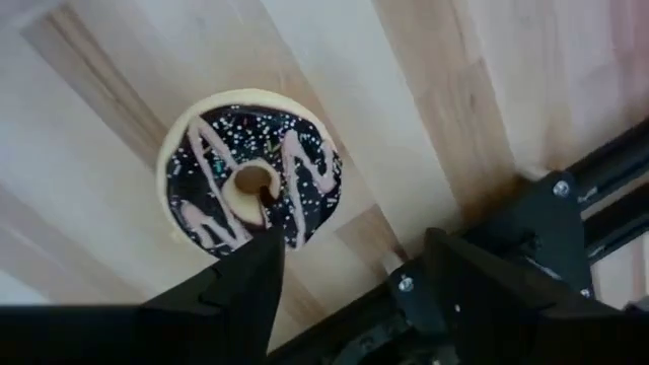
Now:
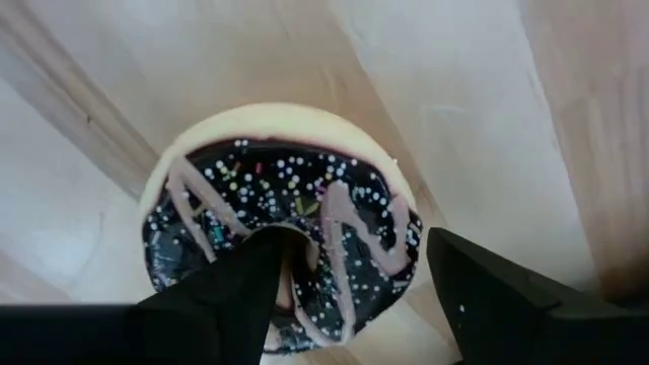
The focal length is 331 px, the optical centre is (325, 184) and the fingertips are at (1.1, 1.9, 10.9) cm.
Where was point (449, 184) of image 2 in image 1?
[359, 147]
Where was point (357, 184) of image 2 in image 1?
[302, 131]
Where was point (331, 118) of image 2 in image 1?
[283, 100]
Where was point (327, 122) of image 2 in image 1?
[281, 97]
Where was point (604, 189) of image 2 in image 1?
[451, 146]
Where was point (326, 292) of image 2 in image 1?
[286, 209]
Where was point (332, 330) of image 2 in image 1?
[290, 237]
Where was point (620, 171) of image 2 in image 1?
[458, 136]
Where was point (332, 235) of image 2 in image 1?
[288, 165]
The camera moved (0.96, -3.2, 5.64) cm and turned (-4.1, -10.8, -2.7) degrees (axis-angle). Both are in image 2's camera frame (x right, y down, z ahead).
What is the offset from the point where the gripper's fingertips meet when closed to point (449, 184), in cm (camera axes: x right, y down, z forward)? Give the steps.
Same point in image 1: (359, 147)
Lens distortion: small
Without the rotation = (359, 147) rotated by (4.1, 10.8, 2.7) degrees = (427, 124)
Parallax in y = 124 - 184 = -60 px
Pixels from centre = 124 - 184 = -60 px
Depth = (focal length * move down - pixels from centre * move ahead) / parallax = (331 * (-3.2) - (-60) * 5.64) / (-60) = (-1059.2 - (-338.4)) / (-60) = -720.8 / (-60) = 12.0 cm
Right of the camera = (x - centre x) * depth / focal length = (449 - 325) * 12.0 / 331 = 4.5 cm
Down from the camera = (y - centre y) * depth / focal length = (184 - 184) * 12.0 / 331 = 0.0 cm
From the fingertips = (right, down, depth) - fingertips = (4.5, 0.0, 12.0) - (1.1, 1.9, 10.9) = (3.4, -1.9, 1.1) cm
Would the fingertips close on that exact spot? no
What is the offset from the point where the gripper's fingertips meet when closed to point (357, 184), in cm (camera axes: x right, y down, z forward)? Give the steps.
Same point in image 1: (302, 131)
Lens distortion: small
Without the rotation = (302, 131) rotated by (4.1, 10.8, 2.7) degrees = (368, 106)
Parallax in y = 106 - 184 = -78 px
Pixels from centre = 106 - 184 = -78 px
Depth = (focal length * move down - pixels from centre * move ahead) / parallax = (331 * (-3.2) - (-78) * 5.64) / (-78) = (-1059.2 - (-439.92)) / (-78) = -619.28 / (-78) = 7.9 cm
Right of the camera = (x - centre x) * depth / focal length = (357 - 325) * 7.9 / 331 = 0.8 cm
Down from the camera = (y - centre y) * depth / focal length = (184 - 184) * 7.9 / 331 = 0.0 cm
From the fingertips = (right, down, depth) - fingertips = (0.8, 0.0, 7.9) - (1.1, 1.9, 10.9) = (-0.3, -1.9, -3.0) cm
Would the fingertips close on that exact spot? no
